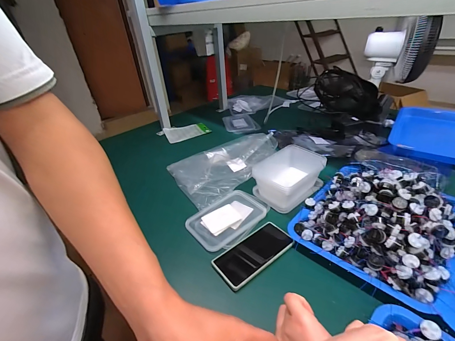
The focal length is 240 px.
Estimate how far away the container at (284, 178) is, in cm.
60.0
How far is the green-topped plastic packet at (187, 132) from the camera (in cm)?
94.7
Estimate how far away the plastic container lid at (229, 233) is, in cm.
55.2
